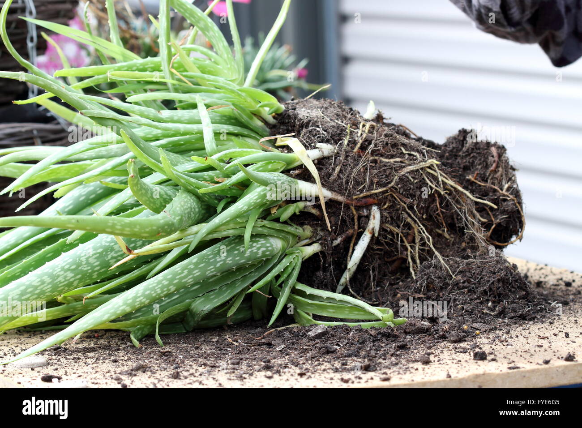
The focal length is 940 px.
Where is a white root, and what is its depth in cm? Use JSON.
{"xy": [361, 247], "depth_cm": 77.8}
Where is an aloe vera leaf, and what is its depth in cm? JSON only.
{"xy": [168, 283], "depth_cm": 71.4}
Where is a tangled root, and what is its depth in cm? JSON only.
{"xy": [404, 195], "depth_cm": 78.8}
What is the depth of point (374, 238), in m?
0.79
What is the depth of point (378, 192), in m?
0.78
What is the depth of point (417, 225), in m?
0.79
